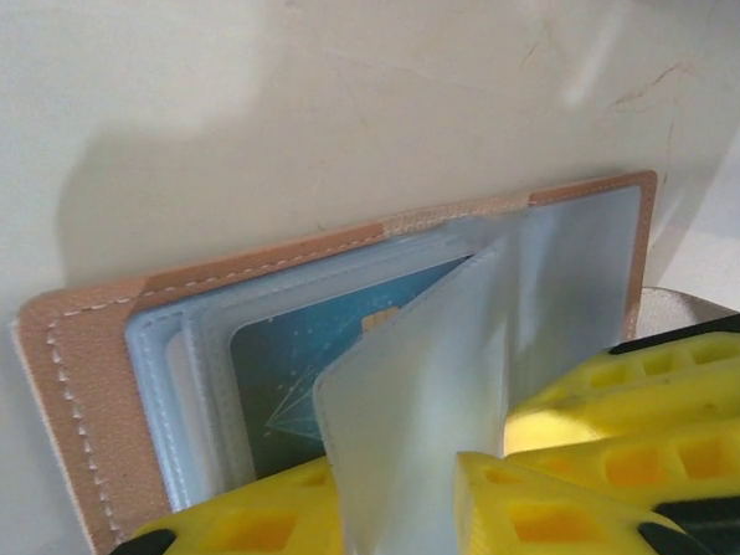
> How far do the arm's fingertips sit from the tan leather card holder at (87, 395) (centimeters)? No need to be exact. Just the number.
6
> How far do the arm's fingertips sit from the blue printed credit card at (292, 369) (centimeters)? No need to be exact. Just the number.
3
